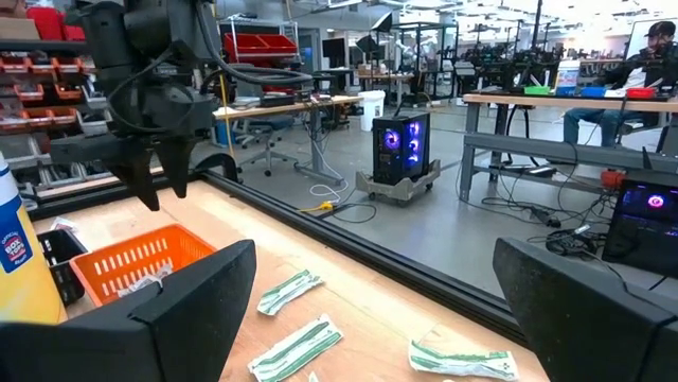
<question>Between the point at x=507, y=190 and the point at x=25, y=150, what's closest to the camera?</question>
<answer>The point at x=25, y=150.</answer>
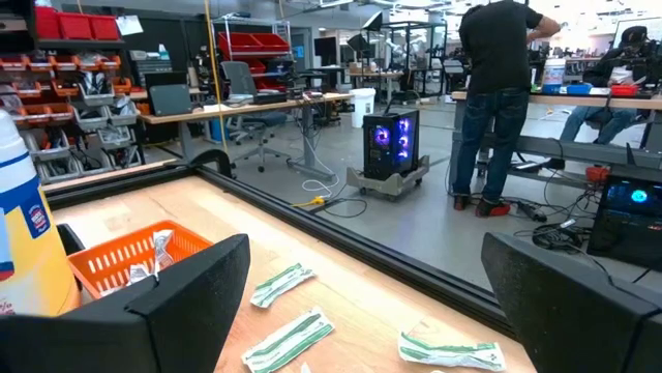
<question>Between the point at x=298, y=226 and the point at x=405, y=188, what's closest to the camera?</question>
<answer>The point at x=298, y=226.</answer>
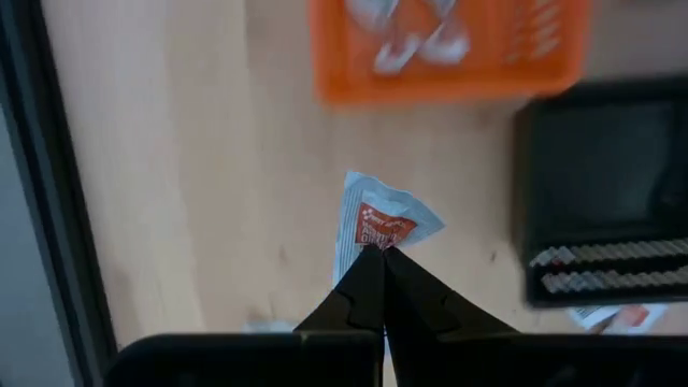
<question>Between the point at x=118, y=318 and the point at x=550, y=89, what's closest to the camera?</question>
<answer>The point at x=550, y=89.</answer>
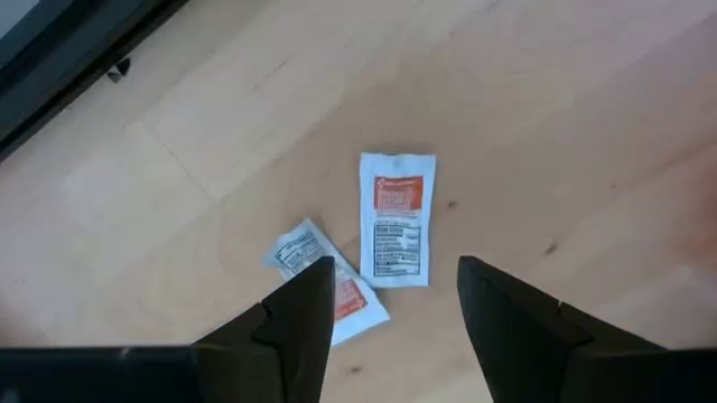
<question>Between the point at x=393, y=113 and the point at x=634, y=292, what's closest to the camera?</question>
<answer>The point at x=393, y=113.</answer>
